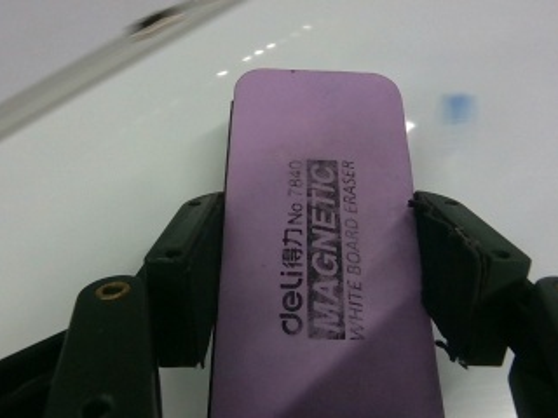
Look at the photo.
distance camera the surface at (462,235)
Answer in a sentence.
I'd estimate 0.071 m.
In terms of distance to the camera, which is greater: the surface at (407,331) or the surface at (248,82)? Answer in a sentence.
That's the surface at (248,82).
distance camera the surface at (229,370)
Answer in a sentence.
I'd say 0.075 m.
